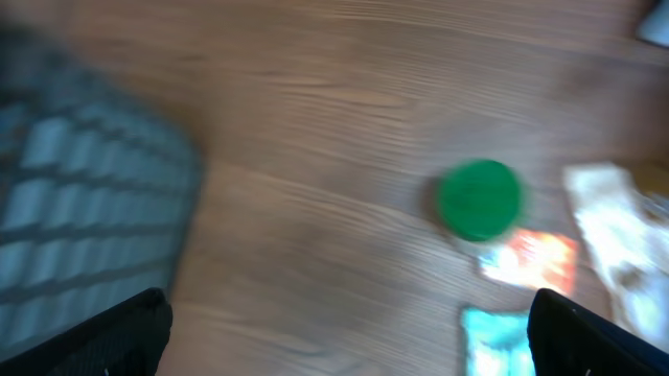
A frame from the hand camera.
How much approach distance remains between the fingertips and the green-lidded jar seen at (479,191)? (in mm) 171 mm
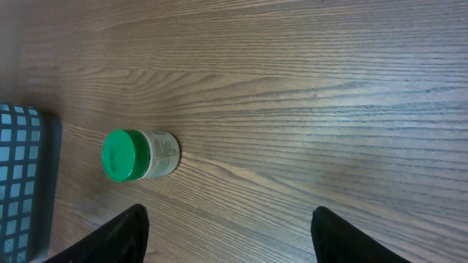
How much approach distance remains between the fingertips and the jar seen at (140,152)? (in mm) 177 mm
